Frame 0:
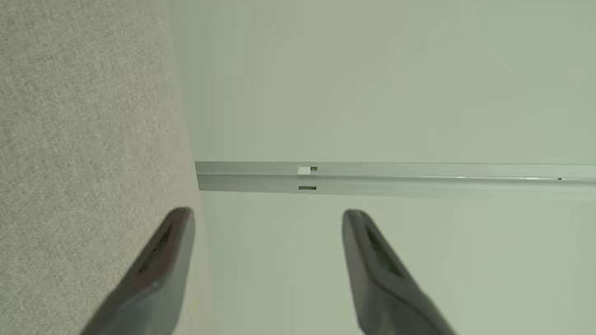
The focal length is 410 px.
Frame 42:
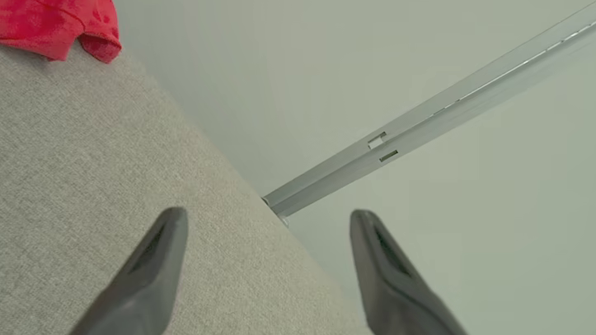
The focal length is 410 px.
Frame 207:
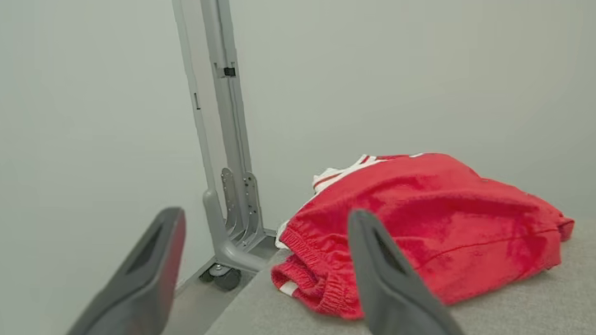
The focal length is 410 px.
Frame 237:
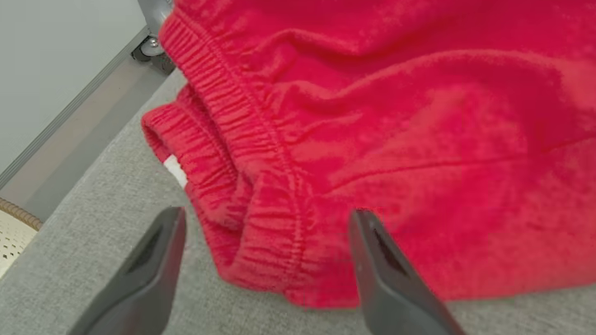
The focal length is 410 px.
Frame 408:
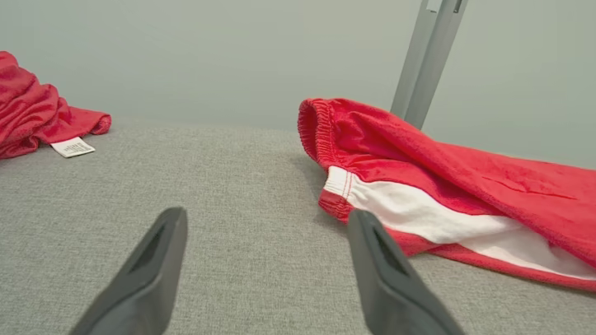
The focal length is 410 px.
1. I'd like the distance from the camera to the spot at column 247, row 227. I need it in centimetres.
27.4 centimeters
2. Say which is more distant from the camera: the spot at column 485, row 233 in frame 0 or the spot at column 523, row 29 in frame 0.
The spot at column 485, row 233 in frame 0
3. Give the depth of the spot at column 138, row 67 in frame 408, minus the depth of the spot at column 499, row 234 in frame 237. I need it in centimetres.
55.6 centimeters
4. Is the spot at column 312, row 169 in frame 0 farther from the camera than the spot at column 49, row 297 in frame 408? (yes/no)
Yes
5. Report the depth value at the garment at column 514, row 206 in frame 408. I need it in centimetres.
28.0 centimeters
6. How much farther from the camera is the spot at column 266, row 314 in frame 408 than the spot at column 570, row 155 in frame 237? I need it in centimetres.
8.8 centimeters
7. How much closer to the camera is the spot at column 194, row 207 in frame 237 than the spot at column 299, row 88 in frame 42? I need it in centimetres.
56.5 centimeters
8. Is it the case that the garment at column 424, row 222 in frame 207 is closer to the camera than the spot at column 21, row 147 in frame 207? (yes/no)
Yes
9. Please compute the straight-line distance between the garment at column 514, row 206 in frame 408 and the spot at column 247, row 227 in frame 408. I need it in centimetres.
17.7 centimeters
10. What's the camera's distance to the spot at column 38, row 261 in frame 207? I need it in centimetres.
53.8 centimeters
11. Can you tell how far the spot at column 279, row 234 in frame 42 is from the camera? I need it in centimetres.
47.0 centimeters
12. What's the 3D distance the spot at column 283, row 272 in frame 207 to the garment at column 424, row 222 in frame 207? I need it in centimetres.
13.3 centimeters
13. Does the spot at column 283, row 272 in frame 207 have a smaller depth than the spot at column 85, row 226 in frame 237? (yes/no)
No
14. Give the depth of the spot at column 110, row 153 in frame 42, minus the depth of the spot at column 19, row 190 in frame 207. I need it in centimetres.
-23.7 centimeters
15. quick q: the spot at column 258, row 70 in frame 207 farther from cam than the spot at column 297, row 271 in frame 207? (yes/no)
Yes
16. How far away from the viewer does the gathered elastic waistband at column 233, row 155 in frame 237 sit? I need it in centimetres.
13.5 centimeters
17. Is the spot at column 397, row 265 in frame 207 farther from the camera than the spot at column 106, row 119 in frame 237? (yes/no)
No
